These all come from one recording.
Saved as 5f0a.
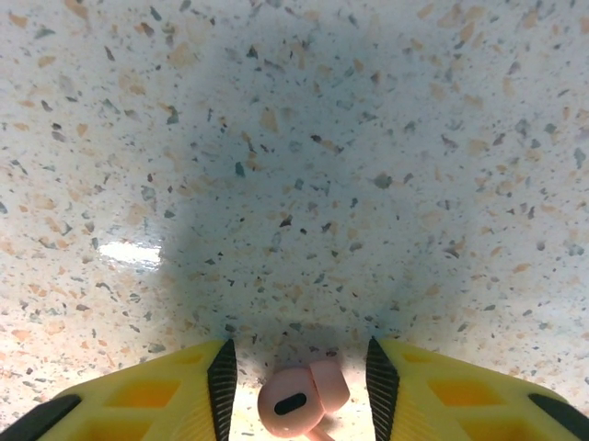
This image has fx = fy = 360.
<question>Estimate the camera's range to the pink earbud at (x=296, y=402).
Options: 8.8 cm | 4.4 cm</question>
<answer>8.8 cm</answer>
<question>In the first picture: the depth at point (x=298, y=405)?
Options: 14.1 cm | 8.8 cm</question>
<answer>8.8 cm</answer>
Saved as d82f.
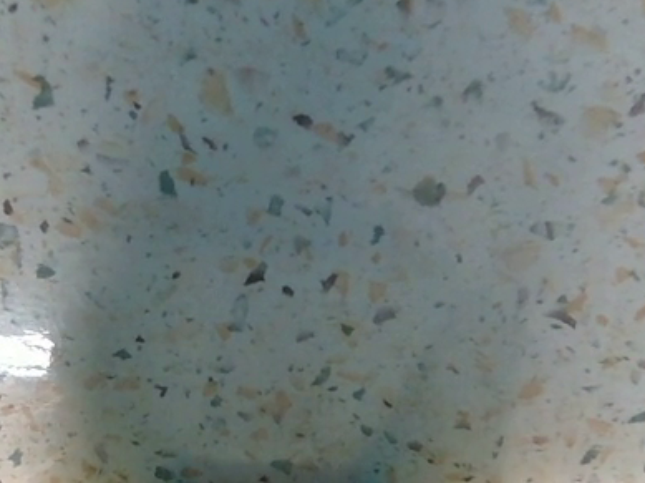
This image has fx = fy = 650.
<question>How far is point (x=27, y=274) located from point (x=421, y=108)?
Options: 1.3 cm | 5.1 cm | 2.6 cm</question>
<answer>5.1 cm</answer>
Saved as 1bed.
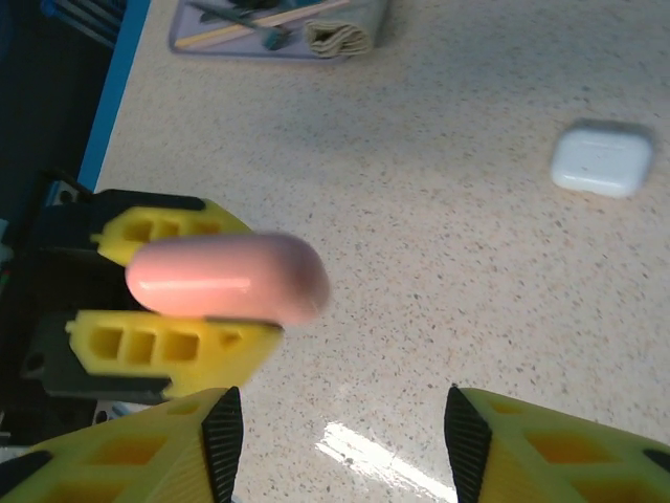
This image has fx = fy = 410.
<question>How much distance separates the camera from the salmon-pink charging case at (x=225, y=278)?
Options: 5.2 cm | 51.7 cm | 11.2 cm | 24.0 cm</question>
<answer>11.2 cm</answer>
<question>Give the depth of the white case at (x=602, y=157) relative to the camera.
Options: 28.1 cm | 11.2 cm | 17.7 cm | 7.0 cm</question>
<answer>28.1 cm</answer>
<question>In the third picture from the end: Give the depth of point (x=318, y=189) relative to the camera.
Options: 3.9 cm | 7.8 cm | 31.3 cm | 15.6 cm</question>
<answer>7.8 cm</answer>
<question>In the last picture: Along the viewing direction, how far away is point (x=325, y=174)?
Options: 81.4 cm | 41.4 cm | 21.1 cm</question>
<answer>41.4 cm</answer>
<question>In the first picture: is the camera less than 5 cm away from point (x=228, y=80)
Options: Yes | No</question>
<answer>No</answer>
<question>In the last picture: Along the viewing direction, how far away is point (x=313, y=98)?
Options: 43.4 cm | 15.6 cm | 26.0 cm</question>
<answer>43.4 cm</answer>
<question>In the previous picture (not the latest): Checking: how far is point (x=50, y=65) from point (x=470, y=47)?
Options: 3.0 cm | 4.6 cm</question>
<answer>4.6 cm</answer>
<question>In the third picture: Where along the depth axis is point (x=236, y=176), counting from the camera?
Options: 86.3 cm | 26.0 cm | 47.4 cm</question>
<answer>47.4 cm</answer>
